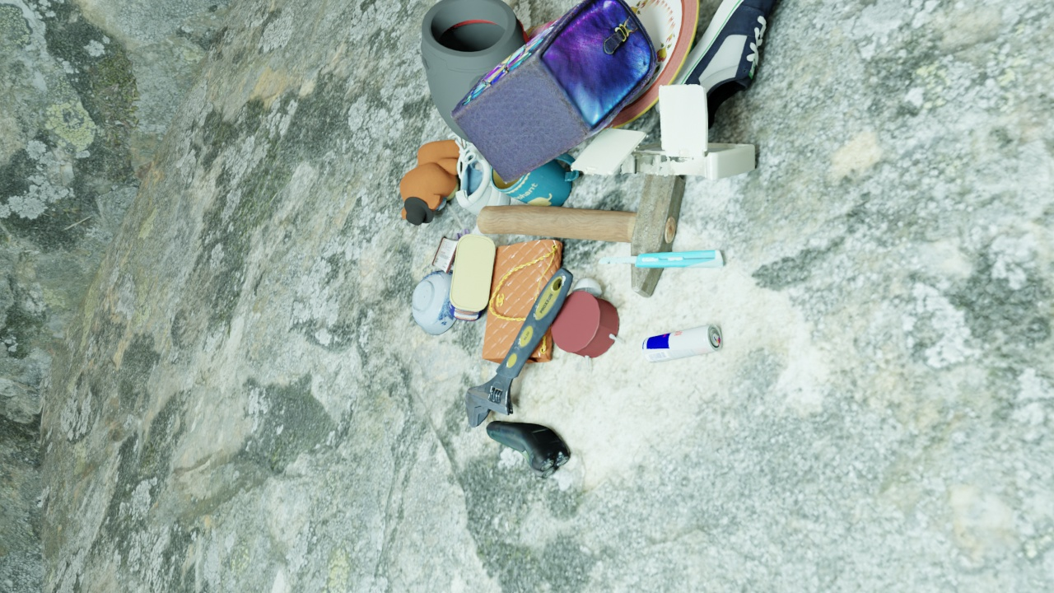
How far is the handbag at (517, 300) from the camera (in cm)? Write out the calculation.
Edge pixels: (541, 239), (528, 363)
True size across the line of sight ≈ 17.9 cm
Apparent size = sqrt((541 - 528)^2 + (363 - 239)^2) = 125 px
Focal length ≈ 760 px
Depth = focal length * true size / apparent size = 760 * 17.9 / 125 = 108.8 cm
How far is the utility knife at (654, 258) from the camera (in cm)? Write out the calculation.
Edge pixels: (600, 260), (723, 258)
True size across the line of sight ≈ 15.0 cm
Apparent size = sqrt((723 - 600)^2 + (260 - 258)^2) = 123 px
Depth = focal length * true size / apparent size = 760 * 15.0 / 123 = 92.7 cm
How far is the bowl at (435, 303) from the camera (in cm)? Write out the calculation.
Edge pixels: (434, 271), (434, 335)
True size across the line of sight ≈ 10.7 cm
Apparent size = 335 - 271 = 64 px
Depth = focal length * true size / apparent size = 760 * 10.7 / 64 = 127.1 cm
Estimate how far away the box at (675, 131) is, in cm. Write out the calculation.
Edge pixels: (575, 160), (755, 168)
True size across the line of sight ≈ 20.9 cm
Apparent size = sqrt((755 - 575)^2 + (168 - 160)^2) = 180 px
Depth = focal length * true size / apparent size = 760 * 20.9 / 180 = 88.2 cm
